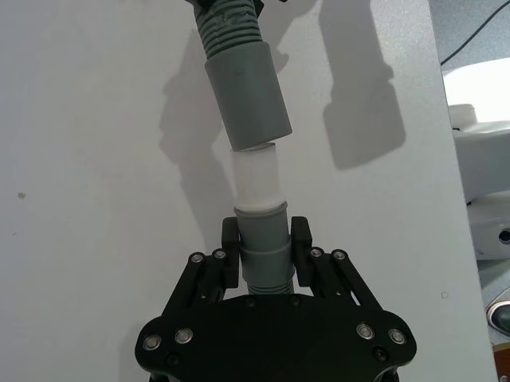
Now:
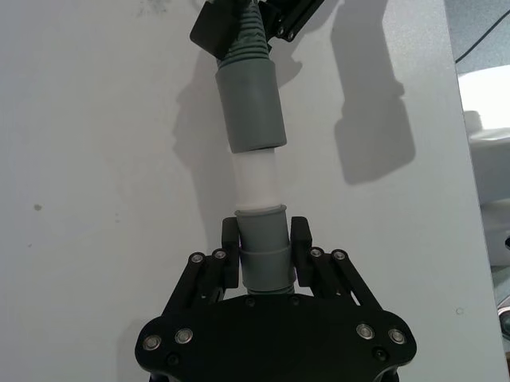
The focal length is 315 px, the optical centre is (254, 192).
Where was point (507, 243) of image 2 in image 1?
[501, 236]
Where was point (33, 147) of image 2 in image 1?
[18, 136]
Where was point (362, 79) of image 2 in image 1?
[350, 64]
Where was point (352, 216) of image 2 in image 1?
[341, 202]
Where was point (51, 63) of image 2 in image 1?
[35, 50]
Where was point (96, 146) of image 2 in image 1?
[83, 135]
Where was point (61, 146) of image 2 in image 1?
[47, 135]
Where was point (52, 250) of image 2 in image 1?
[38, 240]
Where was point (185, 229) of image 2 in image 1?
[173, 217]
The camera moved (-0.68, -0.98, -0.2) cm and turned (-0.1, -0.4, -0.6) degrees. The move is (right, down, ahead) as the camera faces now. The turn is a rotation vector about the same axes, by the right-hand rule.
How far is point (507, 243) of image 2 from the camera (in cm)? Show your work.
Match in image 1: (501, 236)
Lens distortion: small
Without the rotation = (501, 236) rotated by (0.1, 0.4, 0.6) degrees = (504, 238)
Disparity in y = 238 - 243 = -5 px, too small to triangulate
Depth by eye ≈ 64.2 cm
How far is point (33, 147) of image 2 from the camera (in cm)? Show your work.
Match in image 1: (18, 136)
Lens distortion: small
Without the rotation = (18, 136) rotated by (0.1, 0.4, 0.6) degrees = (22, 133)
Disparity in y = 133 - 147 = -14 px
Pixels from centre = 133 - 192 = -59 px
Depth = (focal length * move down - pixels from centre * move ahead) / disparity = (315 * (-0.98) - (-59) * (-0.2)) / (-14) = (-308.7 - 11.8) / (-14) = -320.5 / (-14) = 22.9 cm
